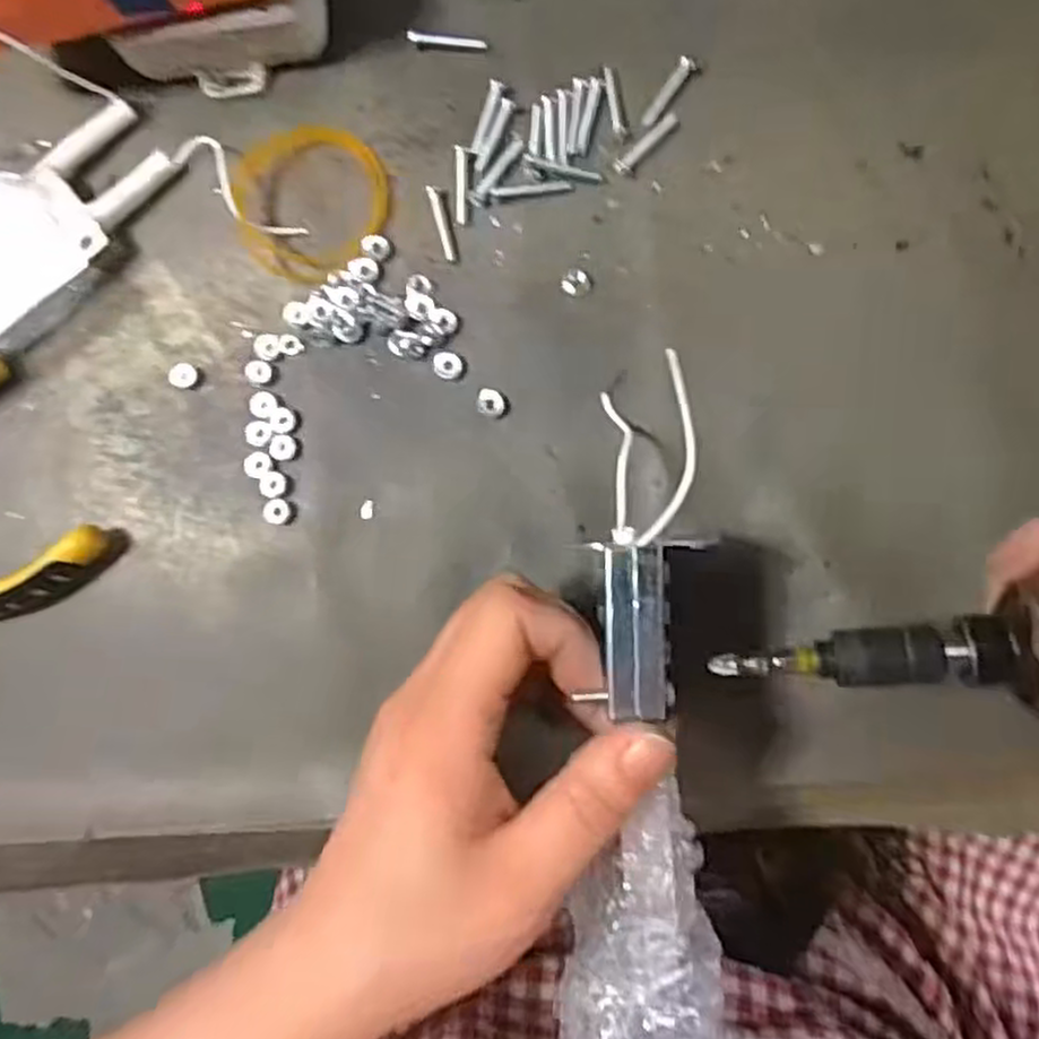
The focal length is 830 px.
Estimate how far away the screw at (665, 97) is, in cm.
28.9
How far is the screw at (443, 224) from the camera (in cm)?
29.4
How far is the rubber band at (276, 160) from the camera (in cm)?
29.7
